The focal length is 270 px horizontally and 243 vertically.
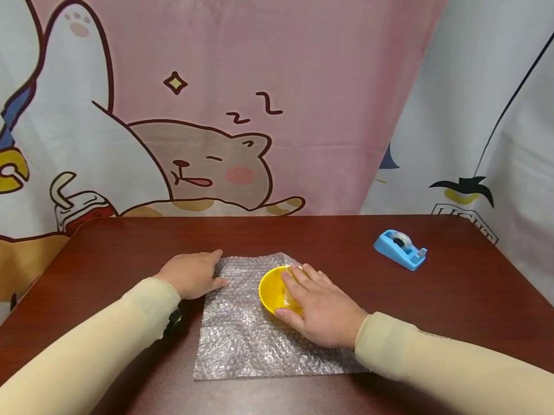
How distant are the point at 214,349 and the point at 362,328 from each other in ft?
0.79

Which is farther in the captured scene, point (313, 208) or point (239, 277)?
point (313, 208)

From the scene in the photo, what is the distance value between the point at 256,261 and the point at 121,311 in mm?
285

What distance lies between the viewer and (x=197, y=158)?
580 mm

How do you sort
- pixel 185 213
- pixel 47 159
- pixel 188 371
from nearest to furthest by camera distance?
pixel 188 371 → pixel 47 159 → pixel 185 213

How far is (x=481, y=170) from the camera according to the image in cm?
63.8

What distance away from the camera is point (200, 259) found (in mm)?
490

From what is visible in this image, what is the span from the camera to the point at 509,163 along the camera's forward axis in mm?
573

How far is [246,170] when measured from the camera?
2.010ft

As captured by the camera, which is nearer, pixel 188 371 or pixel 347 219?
pixel 188 371

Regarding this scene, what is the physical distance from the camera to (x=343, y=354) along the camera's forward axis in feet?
1.41

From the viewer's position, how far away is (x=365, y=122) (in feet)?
1.70

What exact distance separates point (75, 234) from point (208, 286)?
15.62 inches

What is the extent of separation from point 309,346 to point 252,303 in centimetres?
12.7

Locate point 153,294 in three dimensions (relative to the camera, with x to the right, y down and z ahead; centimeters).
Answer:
(-17.5, 13.6, 37.7)

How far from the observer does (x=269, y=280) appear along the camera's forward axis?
1.620 ft

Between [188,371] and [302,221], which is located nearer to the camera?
[188,371]

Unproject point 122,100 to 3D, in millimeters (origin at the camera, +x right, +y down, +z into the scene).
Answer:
(-278, -213, 479)

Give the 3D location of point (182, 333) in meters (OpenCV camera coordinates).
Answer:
(-0.160, 0.237, 0.455)

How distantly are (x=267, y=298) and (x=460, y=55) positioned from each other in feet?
1.93

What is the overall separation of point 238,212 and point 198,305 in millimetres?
286

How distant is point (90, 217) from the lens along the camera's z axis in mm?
685

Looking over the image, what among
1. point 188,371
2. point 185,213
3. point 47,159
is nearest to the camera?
point 188,371
